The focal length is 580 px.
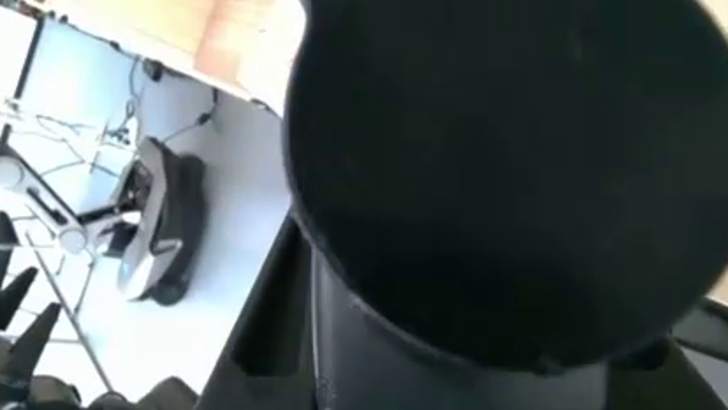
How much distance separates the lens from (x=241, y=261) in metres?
2.011

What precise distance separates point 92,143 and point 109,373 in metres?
1.163

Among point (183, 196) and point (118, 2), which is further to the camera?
point (183, 196)

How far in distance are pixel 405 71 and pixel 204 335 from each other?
2149 mm

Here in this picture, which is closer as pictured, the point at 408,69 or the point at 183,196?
the point at 408,69

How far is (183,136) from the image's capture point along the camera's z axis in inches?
101.46

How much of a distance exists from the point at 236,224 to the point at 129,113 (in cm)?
123.1

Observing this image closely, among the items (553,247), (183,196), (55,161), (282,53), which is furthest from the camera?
(55,161)

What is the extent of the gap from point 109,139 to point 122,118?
128mm

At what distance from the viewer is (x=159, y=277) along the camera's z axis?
2.116m

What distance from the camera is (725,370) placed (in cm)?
36.4

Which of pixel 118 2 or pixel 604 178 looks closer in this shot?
pixel 604 178

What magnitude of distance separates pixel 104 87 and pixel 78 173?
52.4 cm

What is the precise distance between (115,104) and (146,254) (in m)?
1.308

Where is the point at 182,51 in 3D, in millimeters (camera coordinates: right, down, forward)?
(-318, -267, 1023)

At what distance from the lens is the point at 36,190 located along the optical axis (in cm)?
203.5

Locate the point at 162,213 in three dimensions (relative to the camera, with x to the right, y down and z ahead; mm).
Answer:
(-722, 33, 2078)

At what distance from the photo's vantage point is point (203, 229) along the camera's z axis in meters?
2.265

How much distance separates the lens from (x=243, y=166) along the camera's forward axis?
2.178 meters

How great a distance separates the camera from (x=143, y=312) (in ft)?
8.059

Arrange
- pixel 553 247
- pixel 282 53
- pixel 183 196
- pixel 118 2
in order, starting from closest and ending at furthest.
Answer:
pixel 553 247 → pixel 282 53 → pixel 118 2 → pixel 183 196

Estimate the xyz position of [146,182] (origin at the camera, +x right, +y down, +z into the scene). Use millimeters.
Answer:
(-806, -84, 2156)

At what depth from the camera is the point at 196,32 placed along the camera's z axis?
102.4 cm
